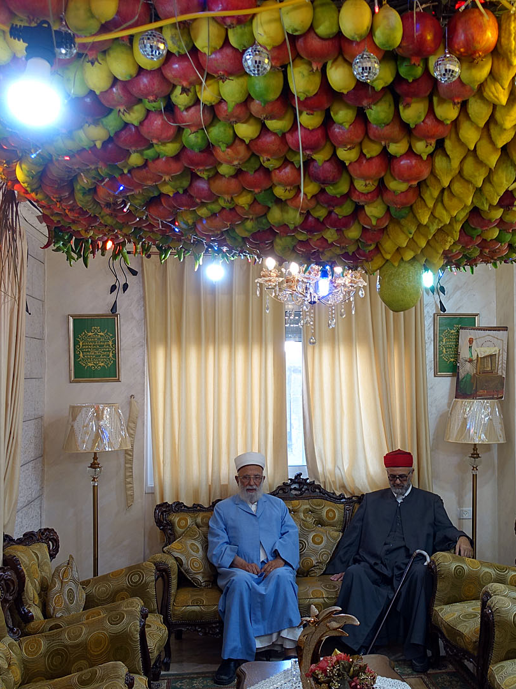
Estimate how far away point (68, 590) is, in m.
3.854
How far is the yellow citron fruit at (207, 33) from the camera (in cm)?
105.0
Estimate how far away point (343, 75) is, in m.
1.128
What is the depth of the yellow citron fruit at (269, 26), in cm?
103.0
